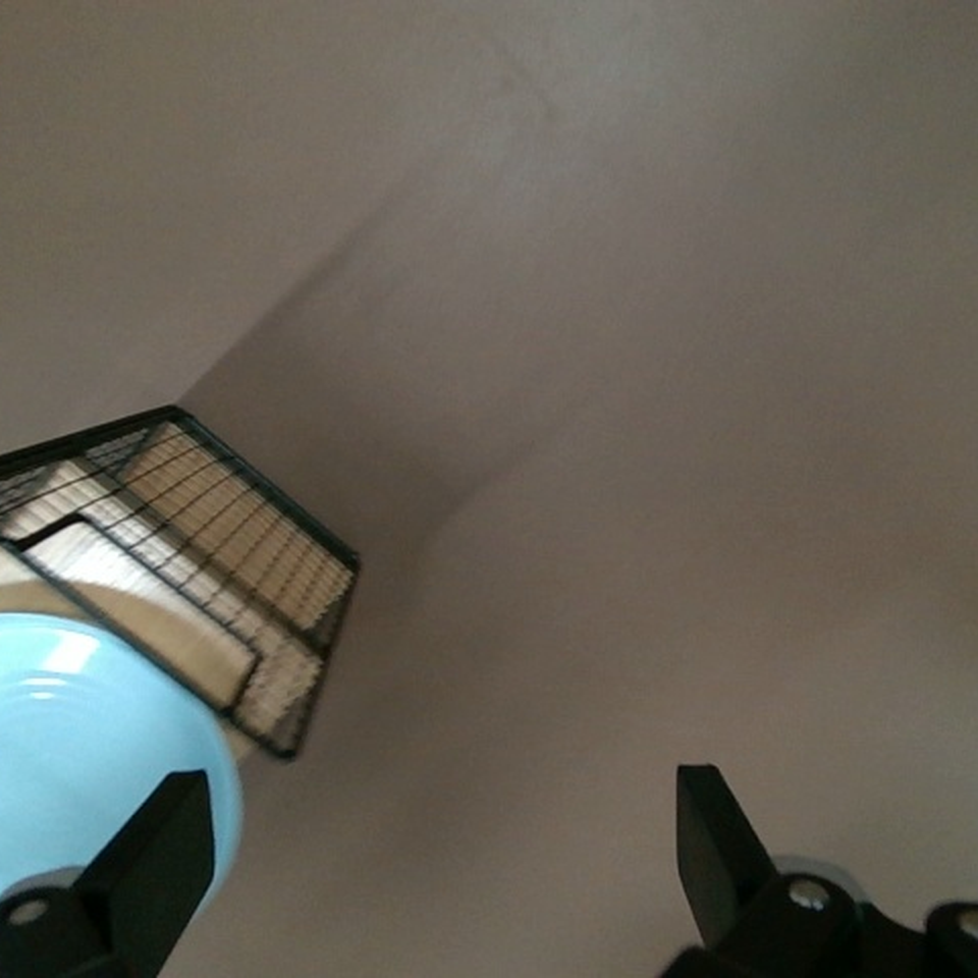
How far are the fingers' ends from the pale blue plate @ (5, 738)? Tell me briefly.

Close to 220 mm.

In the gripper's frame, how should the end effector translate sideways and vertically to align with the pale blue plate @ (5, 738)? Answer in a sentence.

Go 173 mm to the left and 48 mm down.

